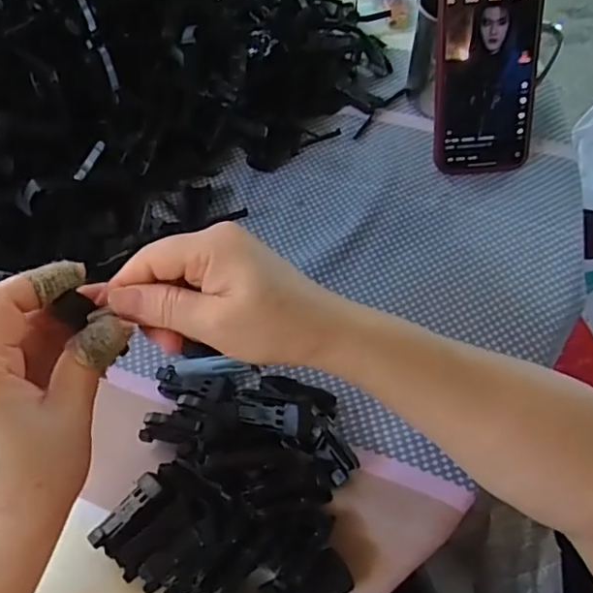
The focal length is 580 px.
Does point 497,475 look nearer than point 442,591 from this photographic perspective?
Yes

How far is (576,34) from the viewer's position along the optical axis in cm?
227.9

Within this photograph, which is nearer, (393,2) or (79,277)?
(79,277)

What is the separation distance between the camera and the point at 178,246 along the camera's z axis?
270 mm

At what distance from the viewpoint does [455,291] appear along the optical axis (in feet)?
1.380

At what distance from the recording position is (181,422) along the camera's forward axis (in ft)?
1.101

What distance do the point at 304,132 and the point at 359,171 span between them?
0.063 metres

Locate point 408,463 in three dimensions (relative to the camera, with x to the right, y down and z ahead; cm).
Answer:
(6.5, 9.7, 34.2)

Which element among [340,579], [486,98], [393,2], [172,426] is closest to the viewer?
[340,579]

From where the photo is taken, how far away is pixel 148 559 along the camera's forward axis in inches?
11.66

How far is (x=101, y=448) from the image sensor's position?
1.116ft

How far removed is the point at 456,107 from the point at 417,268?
0.472ft

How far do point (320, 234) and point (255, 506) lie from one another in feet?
0.720

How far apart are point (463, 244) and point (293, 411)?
0.216 metres

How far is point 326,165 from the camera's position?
19.75 inches

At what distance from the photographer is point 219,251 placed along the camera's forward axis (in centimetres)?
26.4

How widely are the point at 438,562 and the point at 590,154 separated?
2.019 feet

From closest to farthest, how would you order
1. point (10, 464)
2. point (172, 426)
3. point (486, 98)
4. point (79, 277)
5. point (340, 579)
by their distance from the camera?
point (10, 464), point (79, 277), point (340, 579), point (172, 426), point (486, 98)

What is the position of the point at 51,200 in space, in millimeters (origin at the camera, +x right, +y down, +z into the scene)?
(-173, -68, 404)

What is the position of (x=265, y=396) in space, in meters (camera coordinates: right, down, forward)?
(-0.017, 0.055, 0.319)

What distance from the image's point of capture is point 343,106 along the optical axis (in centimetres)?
54.5

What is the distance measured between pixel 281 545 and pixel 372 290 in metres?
0.192
